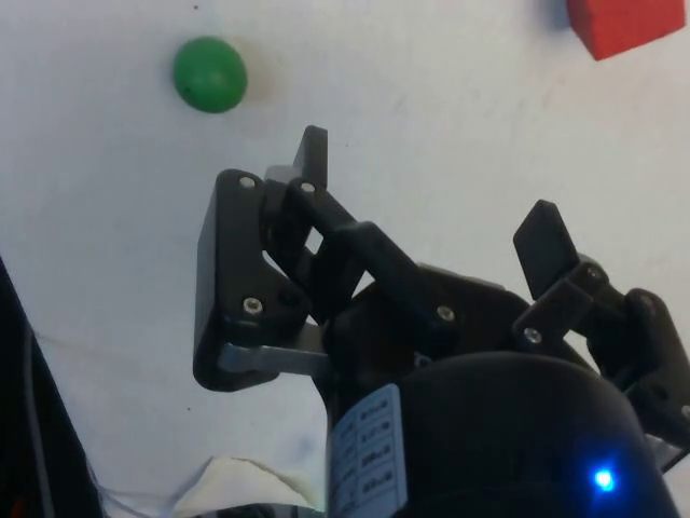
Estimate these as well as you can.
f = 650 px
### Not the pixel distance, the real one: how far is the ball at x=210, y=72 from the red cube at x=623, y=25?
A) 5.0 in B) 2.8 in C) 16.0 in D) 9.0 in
D) 9.0 in

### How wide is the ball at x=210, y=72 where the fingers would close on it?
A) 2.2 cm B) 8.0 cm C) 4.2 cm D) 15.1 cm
C) 4.2 cm

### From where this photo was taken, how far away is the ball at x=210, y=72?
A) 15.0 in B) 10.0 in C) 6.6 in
A) 15.0 in

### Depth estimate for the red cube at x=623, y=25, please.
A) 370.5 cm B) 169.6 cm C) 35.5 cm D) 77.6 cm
C) 35.5 cm

